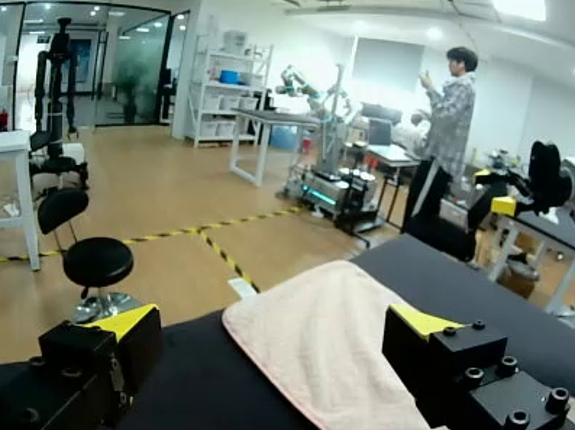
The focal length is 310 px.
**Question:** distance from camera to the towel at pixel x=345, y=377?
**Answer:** roughly 37.7 cm

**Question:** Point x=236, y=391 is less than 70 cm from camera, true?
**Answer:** yes

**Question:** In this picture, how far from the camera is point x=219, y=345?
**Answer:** roughly 38.3 cm

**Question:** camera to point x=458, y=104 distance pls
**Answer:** roughly 173.5 cm

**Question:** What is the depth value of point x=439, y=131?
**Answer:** roughly 187.9 cm

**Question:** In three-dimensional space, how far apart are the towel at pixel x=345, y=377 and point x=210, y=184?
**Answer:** roughly 261.2 cm

